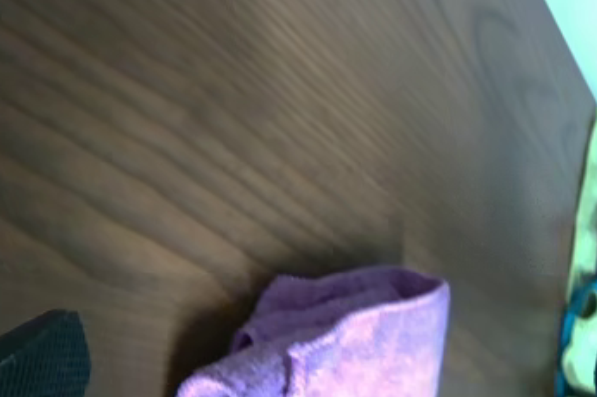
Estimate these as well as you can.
Question: Along the gripper's pointing direction, would the purple cloth at pixel 323,382 lie beyond a 5cm advance?
Answer: Yes.

Question: what's the side-to-side gap from the fingers to the purple cloth at pixel 323,382
Measure in centimetres.
Answer: Left 0.5cm.

